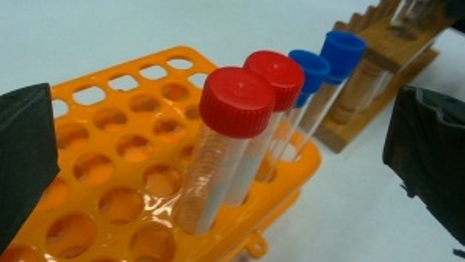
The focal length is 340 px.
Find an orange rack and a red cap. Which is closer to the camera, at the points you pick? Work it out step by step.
Orange rack: at (99, 228), depth: about 13.4 cm
Red cap: at (237, 101), depth: about 9.1 cm
Compare the depths: 9.1 < 13.4
Closer: red cap
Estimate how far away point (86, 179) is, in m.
0.155
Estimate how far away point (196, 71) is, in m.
0.226
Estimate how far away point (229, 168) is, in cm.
10.8
